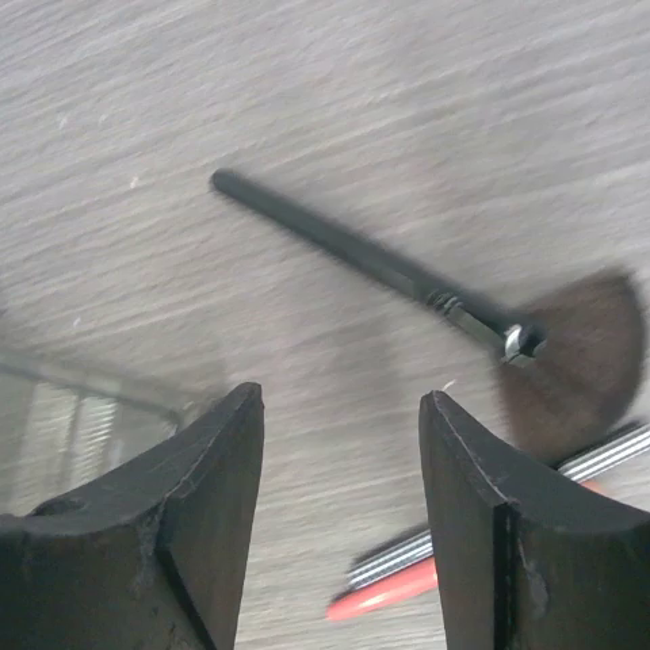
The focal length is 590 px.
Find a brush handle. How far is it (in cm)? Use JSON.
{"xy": [482, 318], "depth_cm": 23.2}
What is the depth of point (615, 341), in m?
0.221
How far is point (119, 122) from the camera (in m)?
0.269
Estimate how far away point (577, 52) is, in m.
0.228
